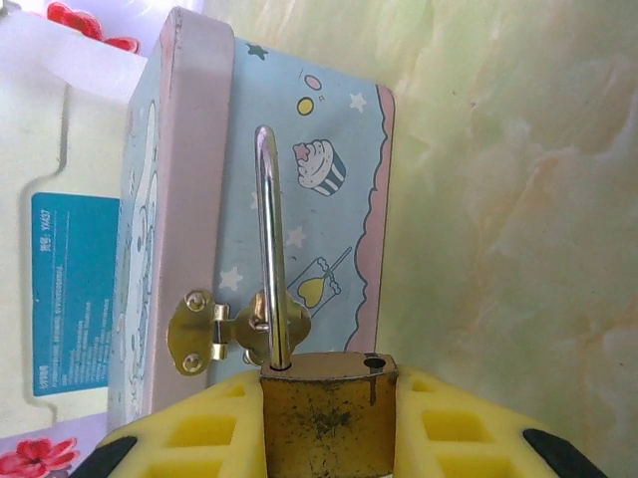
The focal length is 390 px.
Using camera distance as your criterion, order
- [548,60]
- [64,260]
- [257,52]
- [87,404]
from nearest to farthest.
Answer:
[548,60], [257,52], [64,260], [87,404]

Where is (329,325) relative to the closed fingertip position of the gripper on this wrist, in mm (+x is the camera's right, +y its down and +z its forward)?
(1, -8, 36)

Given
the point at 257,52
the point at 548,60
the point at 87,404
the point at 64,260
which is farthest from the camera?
the point at 87,404

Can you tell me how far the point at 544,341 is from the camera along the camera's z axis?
88mm

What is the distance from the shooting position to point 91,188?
0.227 meters

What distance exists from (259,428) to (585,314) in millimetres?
70

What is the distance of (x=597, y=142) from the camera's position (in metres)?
0.081

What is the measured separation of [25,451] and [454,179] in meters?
0.805

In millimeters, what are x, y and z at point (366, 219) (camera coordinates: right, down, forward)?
(15, -7, 133)

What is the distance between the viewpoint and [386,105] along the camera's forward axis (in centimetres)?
13.5

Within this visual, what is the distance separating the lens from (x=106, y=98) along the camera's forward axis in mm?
221

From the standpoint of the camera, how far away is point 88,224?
0.238m

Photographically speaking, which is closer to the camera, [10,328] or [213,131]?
[213,131]

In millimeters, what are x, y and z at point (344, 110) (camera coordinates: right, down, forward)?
(7, -43, 128)

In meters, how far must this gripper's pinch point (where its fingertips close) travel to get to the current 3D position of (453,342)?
0.040

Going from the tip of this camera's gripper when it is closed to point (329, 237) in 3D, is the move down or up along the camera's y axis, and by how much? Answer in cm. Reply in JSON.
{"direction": "up", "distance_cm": 3.7}

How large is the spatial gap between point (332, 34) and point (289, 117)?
0.083 metres

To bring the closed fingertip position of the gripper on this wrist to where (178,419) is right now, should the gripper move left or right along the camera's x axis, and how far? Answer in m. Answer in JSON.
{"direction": "left", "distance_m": 0.028}

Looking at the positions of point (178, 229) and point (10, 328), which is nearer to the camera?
point (178, 229)

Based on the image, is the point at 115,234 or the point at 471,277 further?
the point at 115,234

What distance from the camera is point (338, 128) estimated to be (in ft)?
0.415

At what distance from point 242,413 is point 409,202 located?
3.30 inches

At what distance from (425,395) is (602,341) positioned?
3.8 centimetres

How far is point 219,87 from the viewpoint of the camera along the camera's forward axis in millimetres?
106

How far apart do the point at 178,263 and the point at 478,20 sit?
0.355 feet

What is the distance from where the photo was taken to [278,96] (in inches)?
4.54

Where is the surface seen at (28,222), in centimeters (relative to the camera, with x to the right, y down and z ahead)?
(-16.8, -1.0, 22.0)
